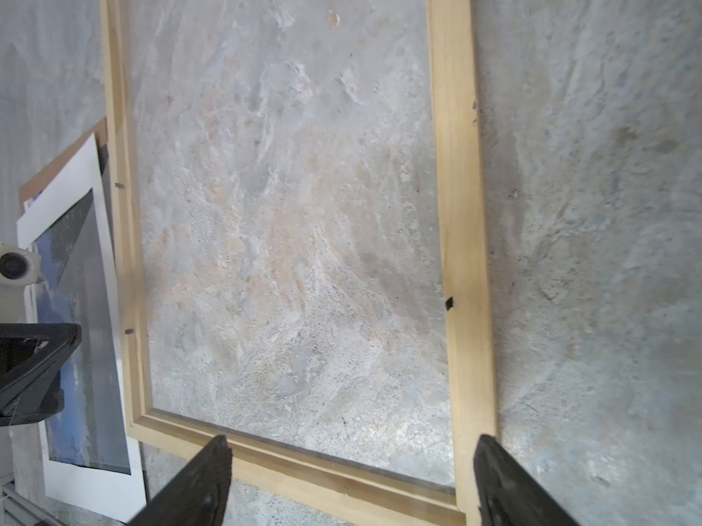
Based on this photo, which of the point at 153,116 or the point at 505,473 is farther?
the point at 153,116

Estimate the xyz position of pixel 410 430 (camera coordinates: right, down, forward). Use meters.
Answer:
(0.034, 0.089, 0.160)

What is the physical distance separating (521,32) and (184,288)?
0.288m

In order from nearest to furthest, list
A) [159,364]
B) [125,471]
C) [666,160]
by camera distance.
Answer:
[666,160]
[159,364]
[125,471]

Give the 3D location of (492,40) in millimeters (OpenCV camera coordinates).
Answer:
(68, -98, 147)

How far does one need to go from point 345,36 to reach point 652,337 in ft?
0.695

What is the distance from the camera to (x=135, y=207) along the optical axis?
12.18 inches

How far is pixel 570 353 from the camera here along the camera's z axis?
0.126m

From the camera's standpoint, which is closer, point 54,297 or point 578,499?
point 578,499

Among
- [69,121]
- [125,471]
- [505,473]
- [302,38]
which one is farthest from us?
[69,121]

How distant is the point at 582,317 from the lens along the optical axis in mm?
125

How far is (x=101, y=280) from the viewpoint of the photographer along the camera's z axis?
1.136ft

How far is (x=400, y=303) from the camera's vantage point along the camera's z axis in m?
0.165

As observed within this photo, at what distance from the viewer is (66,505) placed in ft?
1.332

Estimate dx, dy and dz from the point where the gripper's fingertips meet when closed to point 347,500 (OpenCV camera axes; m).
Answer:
(-0.002, 0.077, 0.078)

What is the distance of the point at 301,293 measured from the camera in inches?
7.93

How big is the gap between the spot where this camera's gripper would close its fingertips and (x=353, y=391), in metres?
0.091

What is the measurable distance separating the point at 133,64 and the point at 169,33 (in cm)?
6.3

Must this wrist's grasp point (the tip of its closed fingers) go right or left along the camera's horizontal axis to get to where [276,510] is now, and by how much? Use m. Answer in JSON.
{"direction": "left", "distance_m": 0.055}

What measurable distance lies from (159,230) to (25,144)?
40.4cm

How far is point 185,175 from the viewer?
0.269 meters

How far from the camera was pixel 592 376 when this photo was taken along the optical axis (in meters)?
0.122

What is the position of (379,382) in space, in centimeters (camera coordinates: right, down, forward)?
(1.7, 6.7, 17.0)

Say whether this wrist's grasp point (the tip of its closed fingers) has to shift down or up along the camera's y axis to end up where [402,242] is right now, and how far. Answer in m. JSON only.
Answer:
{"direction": "up", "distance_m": 0.067}

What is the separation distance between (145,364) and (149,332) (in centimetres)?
3.1

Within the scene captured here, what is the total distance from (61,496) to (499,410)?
2.055 ft
